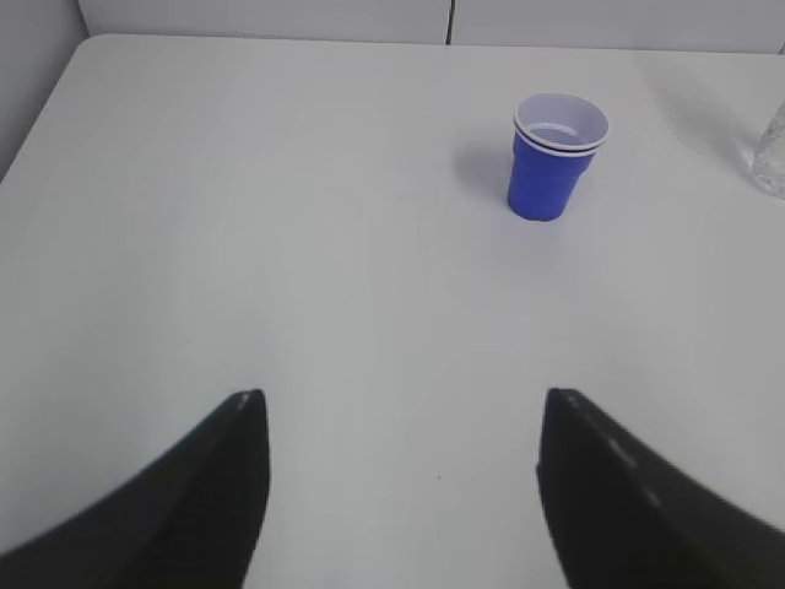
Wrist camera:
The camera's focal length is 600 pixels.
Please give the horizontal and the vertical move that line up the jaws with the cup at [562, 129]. right 13.7 centimetres, then up 0.4 centimetres
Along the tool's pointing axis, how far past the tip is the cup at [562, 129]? 41.6 centimetres
